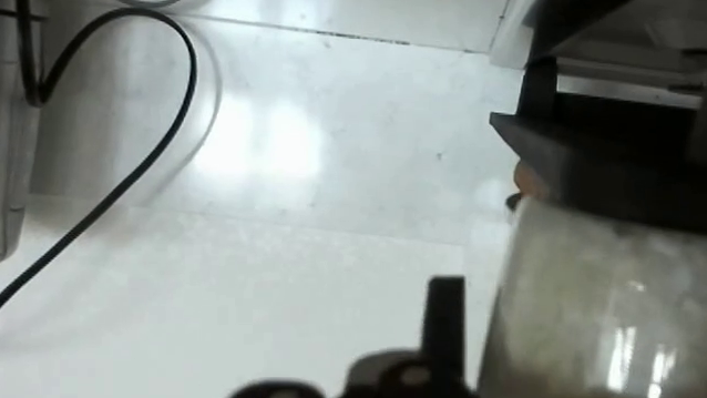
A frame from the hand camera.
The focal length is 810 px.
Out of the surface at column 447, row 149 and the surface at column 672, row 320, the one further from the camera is the surface at column 447, row 149.
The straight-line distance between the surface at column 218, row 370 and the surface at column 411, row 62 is 30.2 cm.
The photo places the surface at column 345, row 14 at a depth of 57.2 cm.
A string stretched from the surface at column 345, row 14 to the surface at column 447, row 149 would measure 13.2 cm.
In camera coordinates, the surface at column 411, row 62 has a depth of 62.9 cm.
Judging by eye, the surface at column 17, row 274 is 71.2 cm from the camera.
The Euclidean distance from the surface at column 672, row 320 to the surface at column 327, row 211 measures 54.6 cm.
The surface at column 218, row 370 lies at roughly 69.9 cm from the camera.
